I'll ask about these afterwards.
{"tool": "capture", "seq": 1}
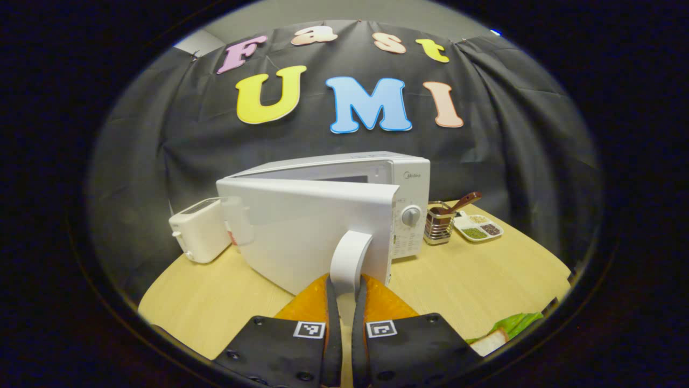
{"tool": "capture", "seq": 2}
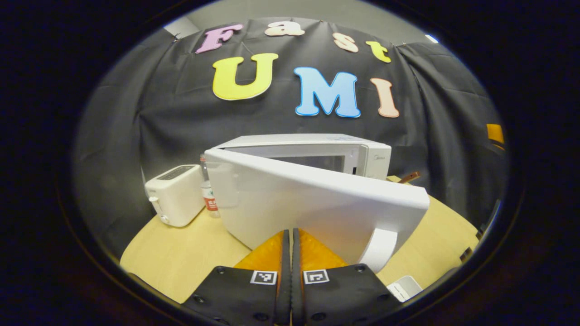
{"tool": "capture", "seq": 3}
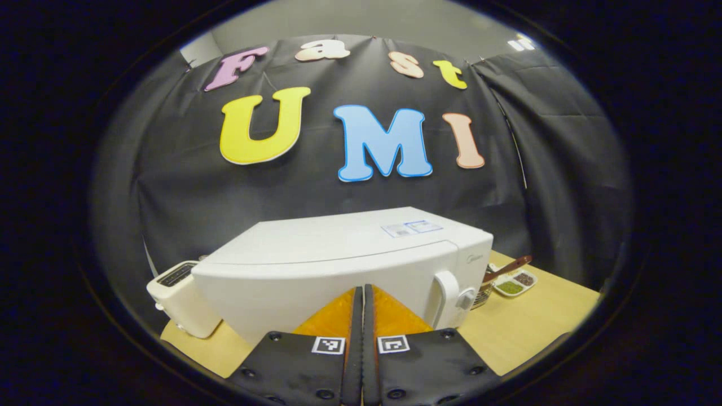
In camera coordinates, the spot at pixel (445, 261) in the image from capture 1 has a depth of 36 cm.
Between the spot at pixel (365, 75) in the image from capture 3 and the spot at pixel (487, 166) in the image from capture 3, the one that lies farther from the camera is the spot at pixel (487, 166) in the image from capture 3.
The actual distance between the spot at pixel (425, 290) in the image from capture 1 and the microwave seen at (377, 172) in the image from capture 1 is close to 29 cm.
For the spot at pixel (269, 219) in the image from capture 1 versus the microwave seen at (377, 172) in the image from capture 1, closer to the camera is the spot at pixel (269, 219) in the image from capture 1.
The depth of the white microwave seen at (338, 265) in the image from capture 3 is 17 cm.
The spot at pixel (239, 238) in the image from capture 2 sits 31 cm from the camera.
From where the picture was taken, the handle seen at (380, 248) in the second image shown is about 8 cm away.
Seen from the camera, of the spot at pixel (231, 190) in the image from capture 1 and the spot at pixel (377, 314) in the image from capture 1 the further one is the spot at pixel (231, 190) in the image from capture 1.
